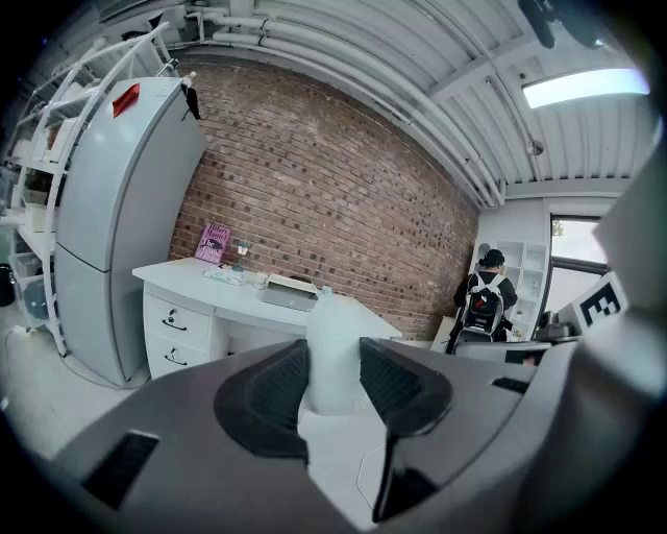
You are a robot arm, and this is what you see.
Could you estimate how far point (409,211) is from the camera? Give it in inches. 56.2in
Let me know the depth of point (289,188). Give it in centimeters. 103.1cm
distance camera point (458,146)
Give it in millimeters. 1242mm
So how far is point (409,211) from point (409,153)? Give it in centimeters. 64.5cm
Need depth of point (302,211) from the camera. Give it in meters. 1.088m
